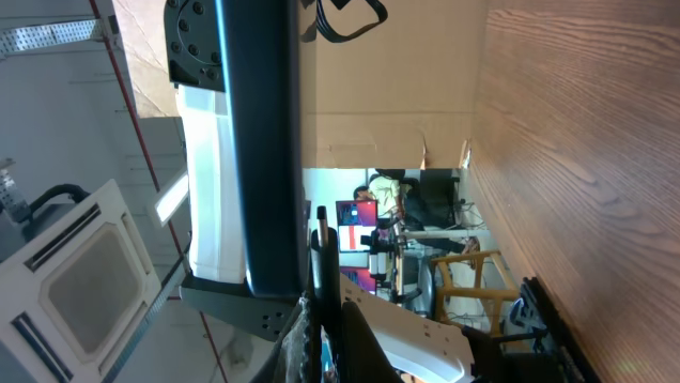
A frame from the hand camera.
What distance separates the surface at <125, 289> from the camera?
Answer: 2.05 meters
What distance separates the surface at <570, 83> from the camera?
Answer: 0.43 meters
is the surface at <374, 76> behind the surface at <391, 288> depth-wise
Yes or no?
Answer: No
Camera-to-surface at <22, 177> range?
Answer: 2.26 meters
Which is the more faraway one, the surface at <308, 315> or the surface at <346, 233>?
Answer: The surface at <346, 233>
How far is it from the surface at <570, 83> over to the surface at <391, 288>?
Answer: 2.38 meters
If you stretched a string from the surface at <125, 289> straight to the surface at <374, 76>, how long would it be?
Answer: 2.05 meters
